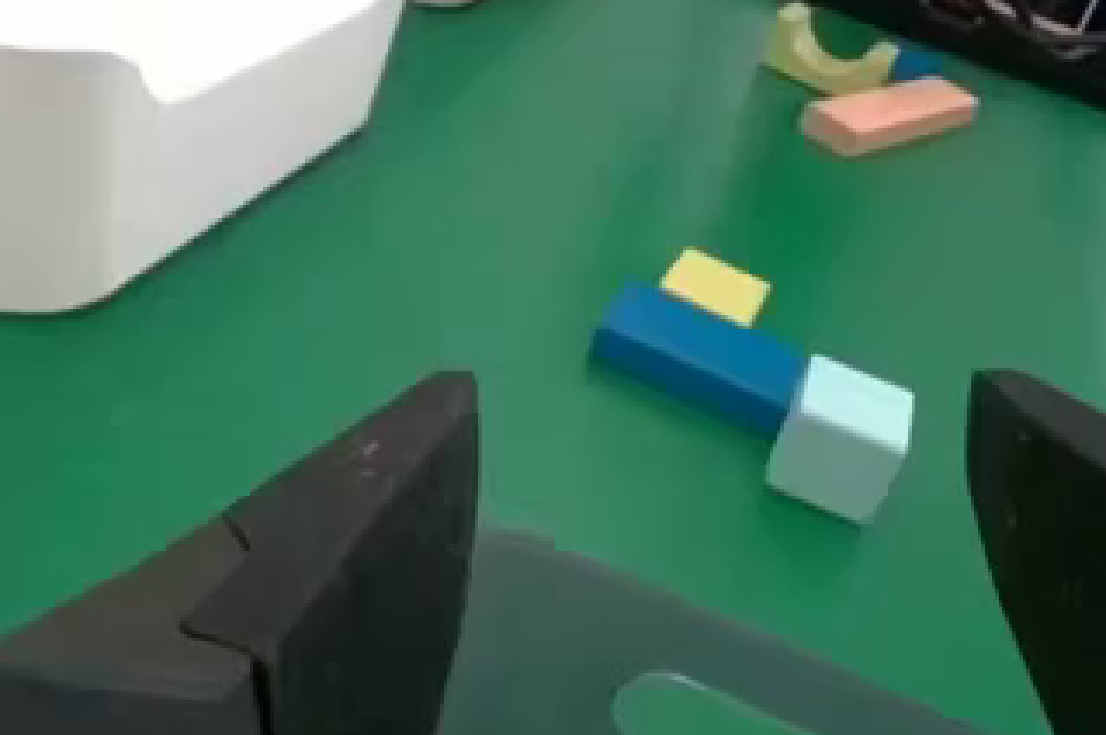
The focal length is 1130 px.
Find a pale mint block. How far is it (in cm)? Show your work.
Location: (844, 435)
Edge pixels: (817, 503), (870, 375)
Size in pixels = sqrt((870 - 817)^2 + (503 - 375)^2) = 139 px
Real size ≈ 3.8 cm
Distance from the camera = focal length * real size / size in pixels = 1130 * 3.8 / 139 = 30.9 cm
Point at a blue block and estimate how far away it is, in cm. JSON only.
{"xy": [667, 341], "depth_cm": 33.1}
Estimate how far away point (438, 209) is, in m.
0.383
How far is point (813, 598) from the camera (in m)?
0.279
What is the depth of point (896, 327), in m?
0.401
